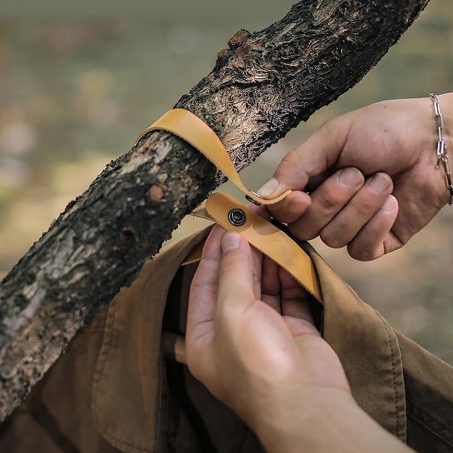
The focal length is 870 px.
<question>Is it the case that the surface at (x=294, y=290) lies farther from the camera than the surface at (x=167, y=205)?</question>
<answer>Yes.</answer>
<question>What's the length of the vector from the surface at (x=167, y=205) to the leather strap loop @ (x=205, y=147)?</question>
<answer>4.2 cm.</answer>
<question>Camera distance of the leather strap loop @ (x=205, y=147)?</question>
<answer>52.0 cm.</answer>
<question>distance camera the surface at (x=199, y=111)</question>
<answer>54.3 cm.</answer>
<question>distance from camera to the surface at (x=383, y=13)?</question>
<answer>55.6 cm.</answer>
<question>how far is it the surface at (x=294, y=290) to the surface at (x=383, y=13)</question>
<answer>19.1 cm.</answer>
